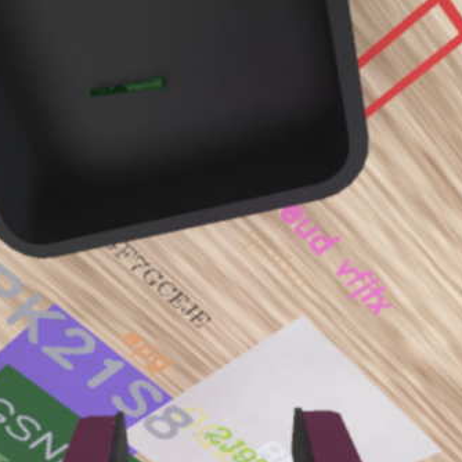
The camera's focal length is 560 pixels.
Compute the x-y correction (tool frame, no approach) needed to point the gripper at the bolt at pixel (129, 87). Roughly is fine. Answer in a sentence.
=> You point straight at the bolt at pixel (129, 87) after moving 3 centimetres left and 2 centimetres up.
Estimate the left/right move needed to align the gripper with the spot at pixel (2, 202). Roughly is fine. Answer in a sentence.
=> The lateral offset of the spot at pixel (2, 202) from the gripper fingertips is 7 centimetres left.
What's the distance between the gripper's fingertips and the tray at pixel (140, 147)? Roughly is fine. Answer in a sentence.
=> The gap from the gripper tips to the tray at pixel (140, 147) is around 15 centimetres.
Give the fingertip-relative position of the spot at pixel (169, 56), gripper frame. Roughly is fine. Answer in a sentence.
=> The move that takes the tool tip to the spot at pixel (169, 56), in its own frame, is 1 centimetre left, 3 centimetres up and 14 centimetres forward.
